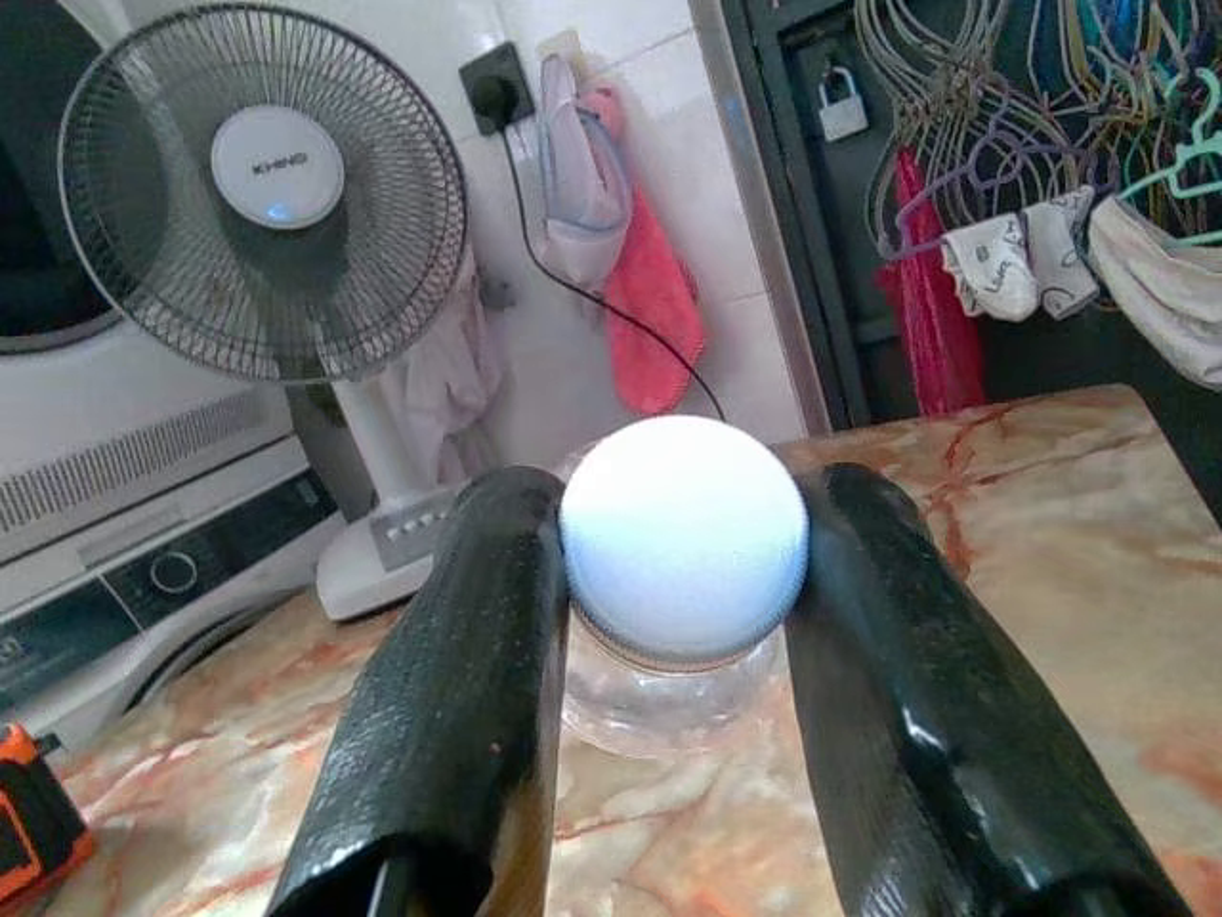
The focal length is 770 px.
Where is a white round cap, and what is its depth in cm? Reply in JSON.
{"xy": [684, 530], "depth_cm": 8.7}
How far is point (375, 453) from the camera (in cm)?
84.1
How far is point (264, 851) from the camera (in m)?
0.432
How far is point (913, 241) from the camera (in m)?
0.757
